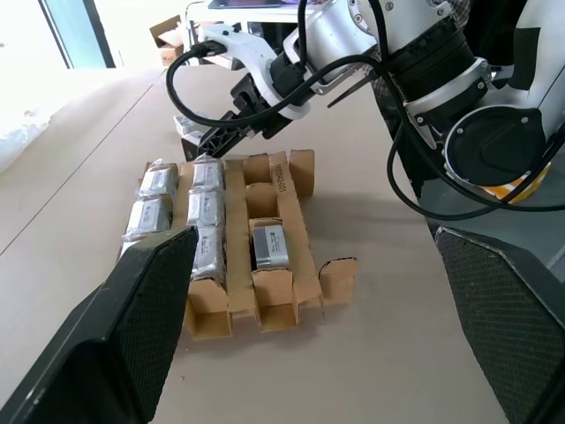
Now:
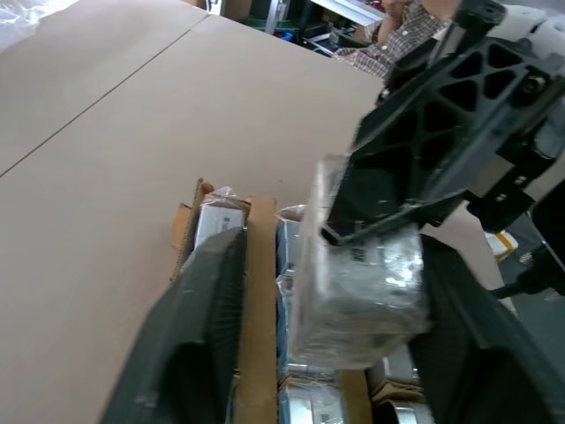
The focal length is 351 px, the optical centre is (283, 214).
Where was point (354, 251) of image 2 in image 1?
moved
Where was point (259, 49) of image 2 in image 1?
[206, 76]
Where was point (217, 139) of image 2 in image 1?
[175, 144]
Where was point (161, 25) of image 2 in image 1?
[131, 88]
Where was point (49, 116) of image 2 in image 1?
[66, 167]
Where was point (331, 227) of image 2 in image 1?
moved
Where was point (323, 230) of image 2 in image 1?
moved
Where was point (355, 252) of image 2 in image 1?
moved
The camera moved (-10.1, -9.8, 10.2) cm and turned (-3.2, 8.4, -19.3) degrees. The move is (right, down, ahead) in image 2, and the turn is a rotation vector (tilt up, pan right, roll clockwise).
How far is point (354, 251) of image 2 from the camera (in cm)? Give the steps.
Same point in image 1: it moved, so can't triangulate
Depth by eye ≈ 7.2 cm
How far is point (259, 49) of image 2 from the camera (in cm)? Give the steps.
Same point in image 1: (206, 76)
Lens distortion: small
Without the rotation = (206, 76) rotated by (3.2, -8.4, 19.3) degrees = (206, 20)
Disparity in x = 206 - 259 = -53 px
Pixels from centre = 206 - 283 = -77 px
Depth = (focal length * move right - pixels from centre * move ahead) / disparity = (351 * (-10.1) - (-77) * 10.2) / (-53) = (-3545.1 - (-785.4)) / (-53) = -2759.7 / (-53) = 52.1 cm
